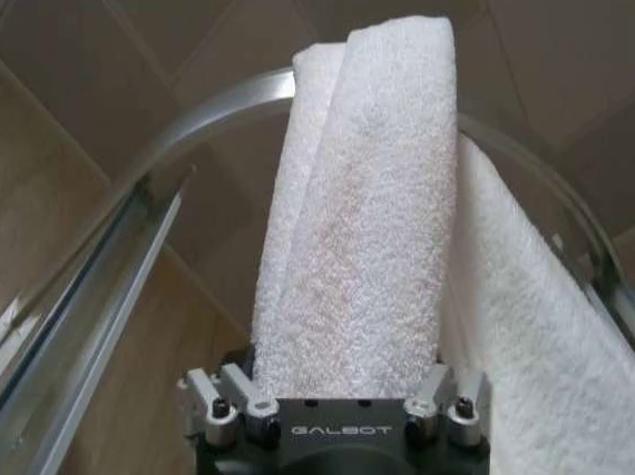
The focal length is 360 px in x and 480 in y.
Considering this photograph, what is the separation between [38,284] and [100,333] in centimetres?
41.3

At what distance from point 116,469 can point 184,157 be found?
529 millimetres

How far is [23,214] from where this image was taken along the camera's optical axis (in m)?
0.741

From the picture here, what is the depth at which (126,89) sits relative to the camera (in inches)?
32.17

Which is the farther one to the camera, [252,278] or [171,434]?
[252,278]

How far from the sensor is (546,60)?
755 millimetres

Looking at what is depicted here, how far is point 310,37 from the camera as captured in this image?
0.751 m

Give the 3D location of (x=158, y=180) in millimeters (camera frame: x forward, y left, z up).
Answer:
(494, 218, 59)

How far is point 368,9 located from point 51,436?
0.709 meters

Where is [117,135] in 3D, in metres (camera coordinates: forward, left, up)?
(0.872, 0.487, 0.187)

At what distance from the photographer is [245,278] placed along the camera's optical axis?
102.4 cm

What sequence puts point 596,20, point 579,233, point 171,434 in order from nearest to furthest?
point 579,233
point 596,20
point 171,434

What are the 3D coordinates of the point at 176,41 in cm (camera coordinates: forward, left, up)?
(76.6, 30.0, 31.2)

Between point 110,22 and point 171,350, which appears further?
point 171,350

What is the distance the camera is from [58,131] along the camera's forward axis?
86.4 cm

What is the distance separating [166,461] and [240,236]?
428 mm

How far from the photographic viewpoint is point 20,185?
75.7cm

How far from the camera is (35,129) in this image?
2.712 feet

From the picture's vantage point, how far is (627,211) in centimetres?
90.8

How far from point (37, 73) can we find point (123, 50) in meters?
0.215

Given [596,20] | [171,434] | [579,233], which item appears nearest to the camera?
[579,233]

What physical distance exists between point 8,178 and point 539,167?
964 millimetres

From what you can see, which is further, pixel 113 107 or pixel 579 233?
pixel 113 107
